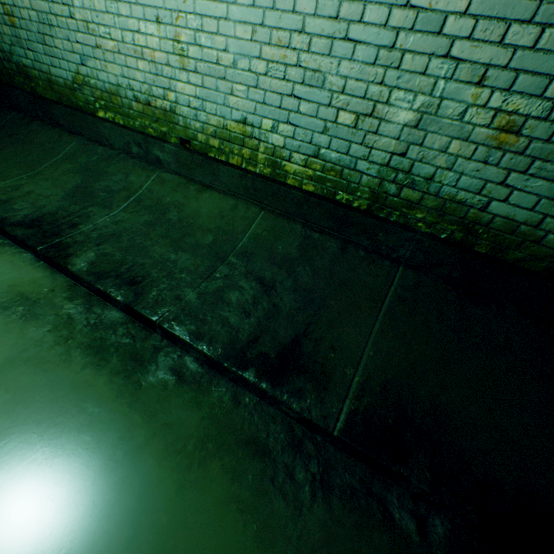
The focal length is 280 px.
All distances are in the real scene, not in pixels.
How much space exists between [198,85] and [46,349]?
2352 mm

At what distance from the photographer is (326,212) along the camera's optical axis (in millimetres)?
2322

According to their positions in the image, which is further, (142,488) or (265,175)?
(265,175)

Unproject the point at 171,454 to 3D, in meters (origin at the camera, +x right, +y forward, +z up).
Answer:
(-0.51, 1.35, -0.87)

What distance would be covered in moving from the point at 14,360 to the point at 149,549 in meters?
1.26

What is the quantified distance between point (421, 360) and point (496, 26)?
191 cm

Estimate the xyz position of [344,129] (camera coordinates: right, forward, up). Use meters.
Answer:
(0.50, 2.05, 1.09)

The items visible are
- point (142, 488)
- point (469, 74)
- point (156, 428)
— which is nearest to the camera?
point (142, 488)

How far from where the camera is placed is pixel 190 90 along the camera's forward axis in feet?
8.15

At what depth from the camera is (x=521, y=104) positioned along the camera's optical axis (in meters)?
1.56

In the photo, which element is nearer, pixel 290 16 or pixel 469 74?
pixel 469 74

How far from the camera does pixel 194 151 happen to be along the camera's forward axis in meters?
2.76

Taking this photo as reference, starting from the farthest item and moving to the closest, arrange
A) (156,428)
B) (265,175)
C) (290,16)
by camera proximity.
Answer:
(265,175)
(290,16)
(156,428)

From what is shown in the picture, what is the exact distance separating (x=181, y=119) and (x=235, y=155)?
26.1 inches

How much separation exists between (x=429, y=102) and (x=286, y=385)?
1.95m

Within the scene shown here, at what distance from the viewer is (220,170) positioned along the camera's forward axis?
8.62 feet

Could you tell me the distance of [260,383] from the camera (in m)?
1.58

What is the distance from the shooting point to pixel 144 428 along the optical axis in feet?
4.66

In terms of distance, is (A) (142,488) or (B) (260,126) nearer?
(A) (142,488)

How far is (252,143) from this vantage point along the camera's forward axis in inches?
96.6

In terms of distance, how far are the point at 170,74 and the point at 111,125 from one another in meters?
1.01

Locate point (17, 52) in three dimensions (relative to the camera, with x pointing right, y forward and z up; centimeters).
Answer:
(-311, 332, 270)

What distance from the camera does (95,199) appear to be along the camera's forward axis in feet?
8.95
